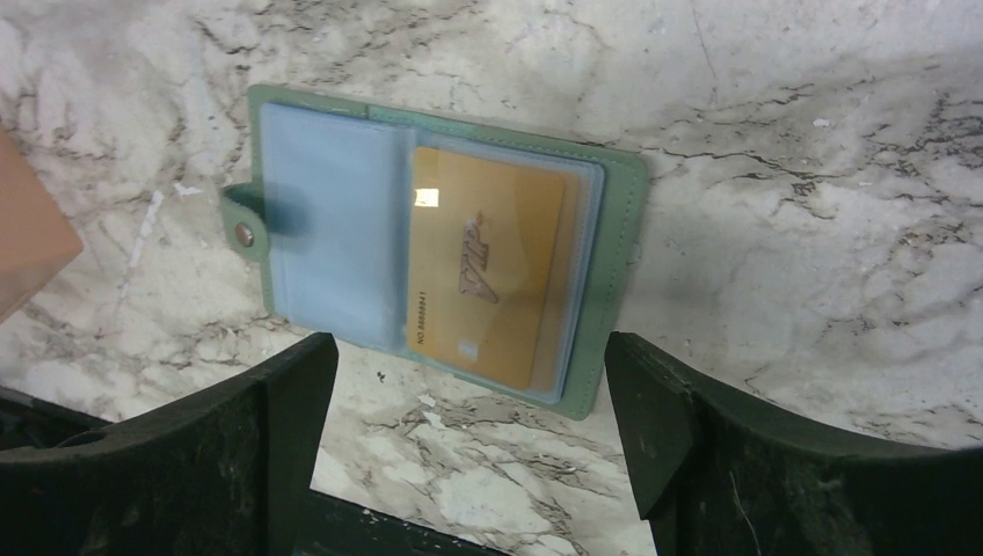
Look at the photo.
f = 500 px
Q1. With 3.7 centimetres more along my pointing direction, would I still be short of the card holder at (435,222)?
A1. yes

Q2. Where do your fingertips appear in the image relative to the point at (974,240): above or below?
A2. below

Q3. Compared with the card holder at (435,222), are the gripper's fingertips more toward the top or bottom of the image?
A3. bottom

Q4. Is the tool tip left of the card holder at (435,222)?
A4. no

